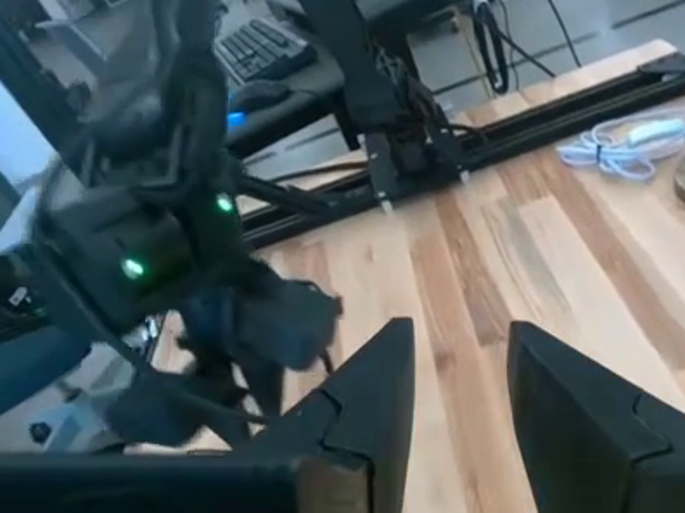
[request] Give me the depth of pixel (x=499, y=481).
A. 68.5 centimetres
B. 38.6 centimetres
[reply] B.
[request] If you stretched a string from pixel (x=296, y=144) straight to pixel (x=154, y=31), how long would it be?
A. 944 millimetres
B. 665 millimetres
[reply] B.
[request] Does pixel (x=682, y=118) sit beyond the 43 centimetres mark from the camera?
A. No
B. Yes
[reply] B.
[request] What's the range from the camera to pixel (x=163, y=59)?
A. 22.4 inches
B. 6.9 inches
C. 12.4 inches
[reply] C.
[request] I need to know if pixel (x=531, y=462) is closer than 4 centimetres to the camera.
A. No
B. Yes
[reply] A.
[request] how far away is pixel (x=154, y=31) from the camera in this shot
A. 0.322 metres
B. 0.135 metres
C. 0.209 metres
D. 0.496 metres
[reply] A.
